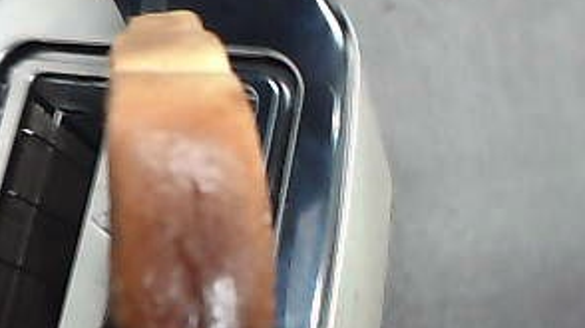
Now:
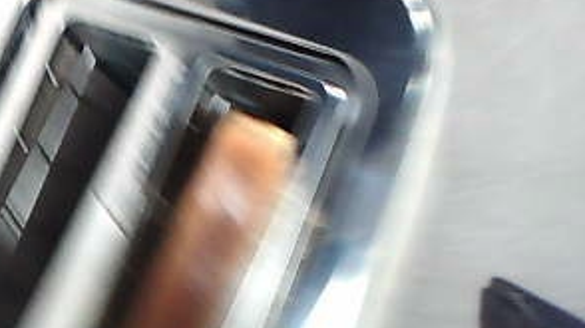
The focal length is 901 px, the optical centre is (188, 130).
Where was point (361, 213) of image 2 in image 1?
[313, 177]
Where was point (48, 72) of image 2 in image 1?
[22, 128]
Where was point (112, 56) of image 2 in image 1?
[77, 107]
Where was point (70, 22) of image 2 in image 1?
[37, 74]
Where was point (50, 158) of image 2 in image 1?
[35, 202]
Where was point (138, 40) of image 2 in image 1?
[98, 78]
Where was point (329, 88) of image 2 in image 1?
[266, 83]
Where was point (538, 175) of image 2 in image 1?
[475, 168]
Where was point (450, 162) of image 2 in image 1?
[397, 172]
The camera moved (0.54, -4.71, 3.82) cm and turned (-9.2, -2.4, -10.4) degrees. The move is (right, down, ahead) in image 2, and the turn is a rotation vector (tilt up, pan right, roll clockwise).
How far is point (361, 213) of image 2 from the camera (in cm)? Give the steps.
Match in image 1: (313, 177)
Lens distortion: small
Without the rotation = (313, 177) rotated by (9.2, 2.4, 10.4) degrees = (354, 58)
Disparity in y = 58 − 213 = -155 px
Pixels from centre = 58 − 130 = -72 px
Depth = (focal length × move down − pixels from centre × move ahead) ÷ disparity = (901 × (-4.71) − (-72) × 3.82) ÷ (-155) = (-4243.71 − (-275.04)) ÷ (-155) = -3968.67 ÷ (-155) = 25.6 cm
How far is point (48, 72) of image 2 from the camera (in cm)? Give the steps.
Match in image 1: (22, 128)
Lens distortion: small
Without the rotation = (22, 128) rotated by (9.2, 2.4, 10.4) degrees = (75, -44)
Disparity in y = -44 − 72 = -116 px
Pixels from centre = -44 − 130 = -174 px
Depth = (focal length × move down − pixels from centre × move ahead) ÷ disparity = (901 × (-4.71) − (-174) × 3.82) ÷ (-116) = (-4243.71 − (-664.68)) ÷ (-116) = -3579.03 ÷ (-116) = 30.9 cm
